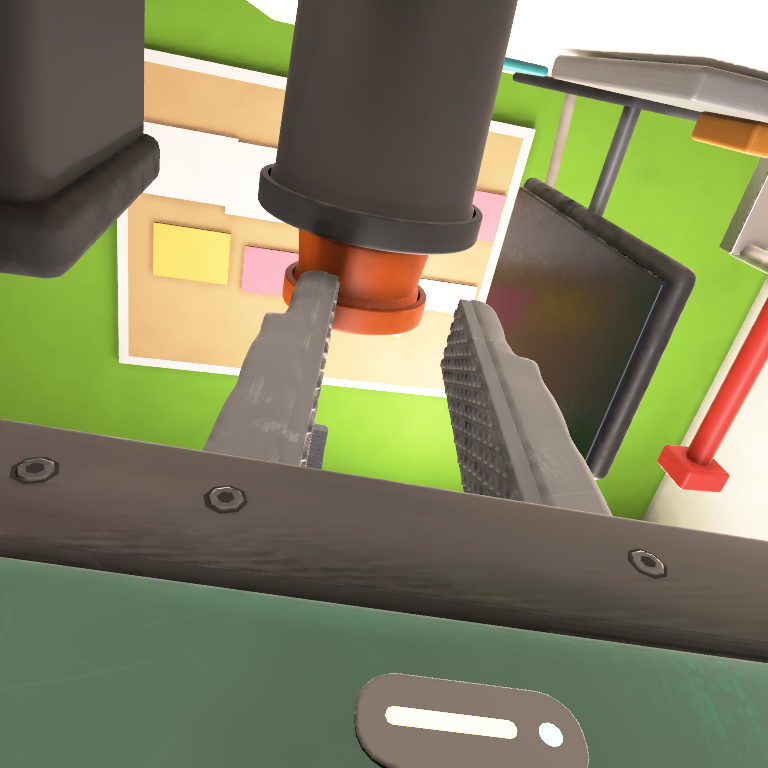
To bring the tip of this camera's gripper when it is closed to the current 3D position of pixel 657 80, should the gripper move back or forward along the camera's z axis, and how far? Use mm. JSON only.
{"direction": "forward", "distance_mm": 119}

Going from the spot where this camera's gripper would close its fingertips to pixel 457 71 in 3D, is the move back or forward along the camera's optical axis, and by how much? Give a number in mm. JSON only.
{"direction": "back", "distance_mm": 33}

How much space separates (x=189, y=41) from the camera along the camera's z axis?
2.165 meters

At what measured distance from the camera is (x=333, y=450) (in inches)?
123.33

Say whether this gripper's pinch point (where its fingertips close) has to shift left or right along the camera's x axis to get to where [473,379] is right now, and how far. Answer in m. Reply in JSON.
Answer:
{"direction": "right", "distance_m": 0.019}

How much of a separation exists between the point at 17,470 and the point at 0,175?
56.7 cm

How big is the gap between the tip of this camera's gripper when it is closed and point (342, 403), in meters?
2.824

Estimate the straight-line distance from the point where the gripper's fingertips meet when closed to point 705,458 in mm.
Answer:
419

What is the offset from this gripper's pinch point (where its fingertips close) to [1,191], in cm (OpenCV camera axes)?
(-33.3, -14.8, 33.9)

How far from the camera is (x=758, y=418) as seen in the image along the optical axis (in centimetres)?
291.5

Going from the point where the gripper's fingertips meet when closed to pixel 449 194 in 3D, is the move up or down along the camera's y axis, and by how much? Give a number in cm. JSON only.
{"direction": "up", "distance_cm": 3.4}

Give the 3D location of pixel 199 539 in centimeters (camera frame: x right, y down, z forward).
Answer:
(-1.9, 1.6, 6.2)

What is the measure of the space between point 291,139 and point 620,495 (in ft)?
12.285

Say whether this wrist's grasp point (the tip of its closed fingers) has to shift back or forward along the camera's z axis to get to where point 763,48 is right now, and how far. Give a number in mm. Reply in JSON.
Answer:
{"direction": "forward", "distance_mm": 22}

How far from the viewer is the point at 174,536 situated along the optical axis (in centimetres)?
6.2

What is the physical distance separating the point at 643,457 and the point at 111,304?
286.7 cm

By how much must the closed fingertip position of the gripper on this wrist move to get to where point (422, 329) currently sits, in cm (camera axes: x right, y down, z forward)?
(17.7, -23.5, 263.5)

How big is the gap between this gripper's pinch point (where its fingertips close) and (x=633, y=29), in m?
0.157

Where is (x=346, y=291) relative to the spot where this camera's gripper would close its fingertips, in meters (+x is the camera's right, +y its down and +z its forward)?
(-0.014, -0.010, 0.001)

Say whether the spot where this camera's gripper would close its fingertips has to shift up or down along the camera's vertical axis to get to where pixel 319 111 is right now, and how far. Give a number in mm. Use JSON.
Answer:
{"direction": "up", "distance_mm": 52}
